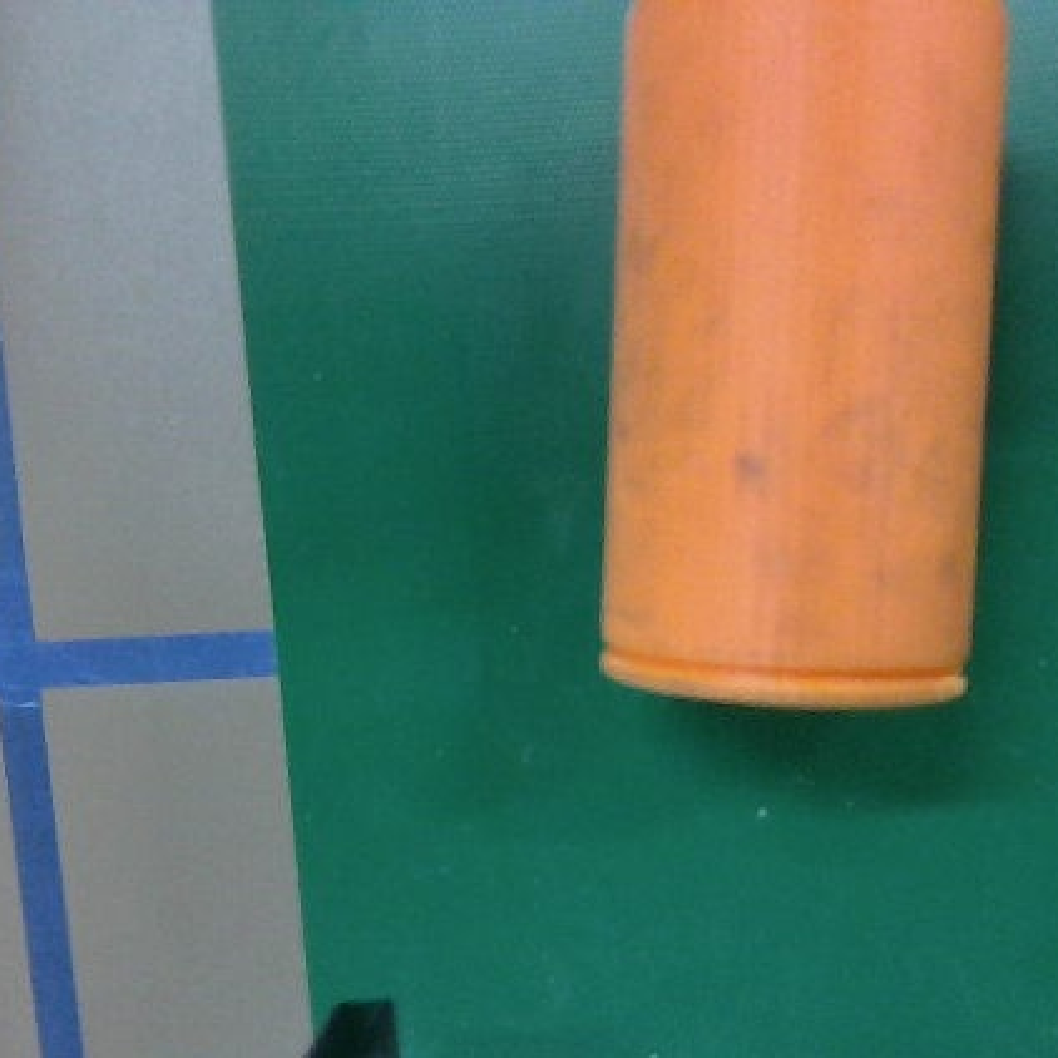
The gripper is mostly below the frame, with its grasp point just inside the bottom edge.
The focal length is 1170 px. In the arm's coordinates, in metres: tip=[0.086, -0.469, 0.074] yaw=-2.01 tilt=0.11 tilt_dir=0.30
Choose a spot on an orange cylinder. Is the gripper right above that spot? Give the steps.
Orange cylinder: at (808, 139)
Going straight down, the gripper lands at: (745, 999)
Gap right in the picture ≈ 0.008 m
Gap up in the picture ≈ 0.109 m
Picture right, in the arm's axes = (cos(yaw), sin(yaw)) = (cos(-2.01), sin(-2.01)) = (-0.425, -0.905)
Picture up, in the arm's axes = (-sin(yaw), cos(yaw)) = (0.905, -0.425)
Move = gap right × picture right + gap up × picture up = 0.008 × (-0.425, -0.905) + 0.109 × (0.905, -0.425) = (0.095, -0.054) m
New position = tip + move = (0.086, -0.469) + (0.095, -0.054) = (0.181, -0.523) m
Distance to move = √(0.095² + (-0.054)²) = 0.109 m
Lined up (within 0.02 m)? 0.109 ≥ 0.02, so no
